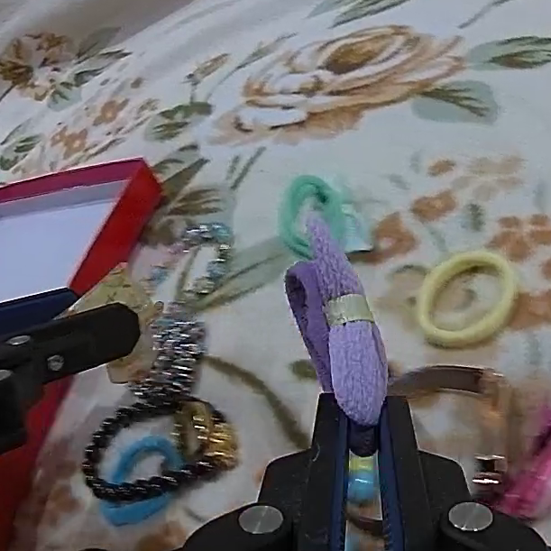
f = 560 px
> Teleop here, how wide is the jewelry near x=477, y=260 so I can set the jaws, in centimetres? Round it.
4 centimetres.
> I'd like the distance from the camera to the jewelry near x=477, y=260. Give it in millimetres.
205 millimetres.
